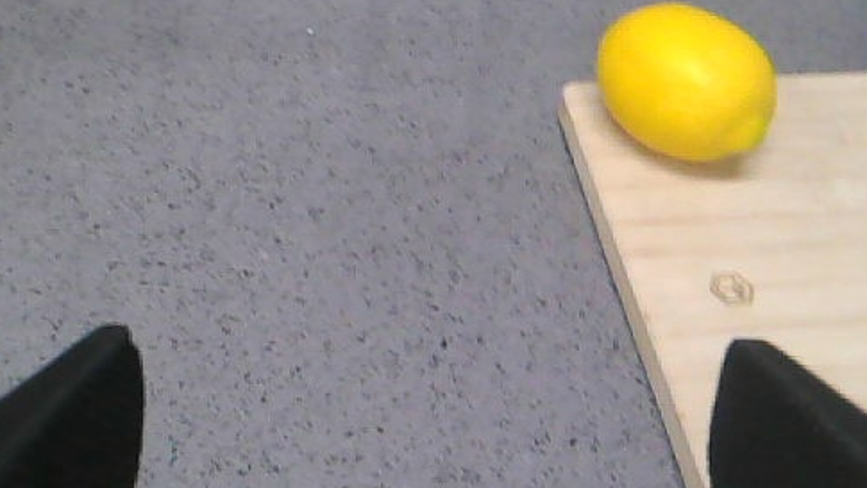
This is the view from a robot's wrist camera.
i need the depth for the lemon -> 0.380 metres
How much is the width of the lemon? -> 0.076 metres
